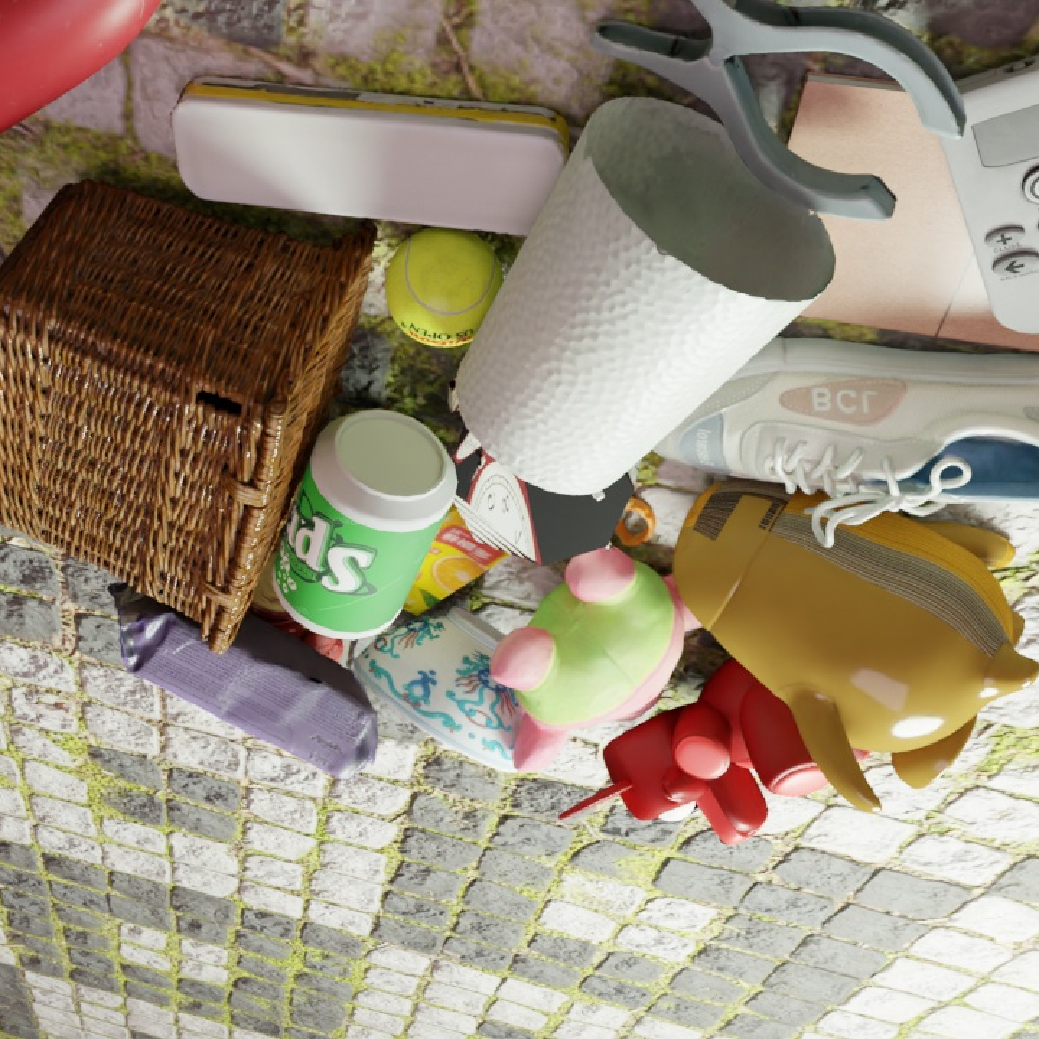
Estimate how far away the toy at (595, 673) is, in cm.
91.9
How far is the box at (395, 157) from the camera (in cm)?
69.1
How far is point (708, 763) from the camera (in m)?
0.90
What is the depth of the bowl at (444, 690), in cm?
96.6
